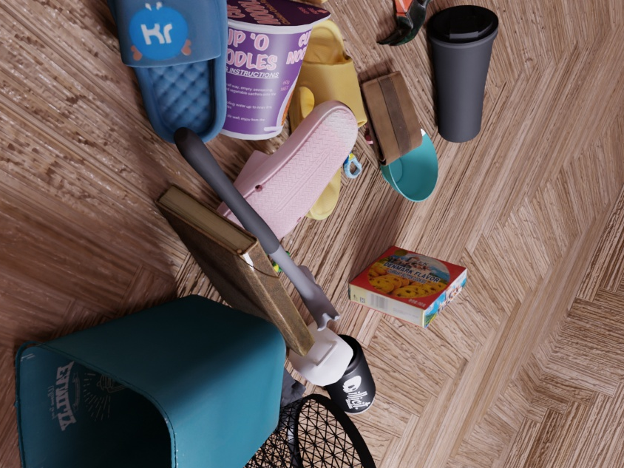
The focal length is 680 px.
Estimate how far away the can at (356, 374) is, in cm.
112.2
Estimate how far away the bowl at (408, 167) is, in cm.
106.8
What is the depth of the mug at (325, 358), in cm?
99.8
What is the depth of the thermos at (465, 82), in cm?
110.5
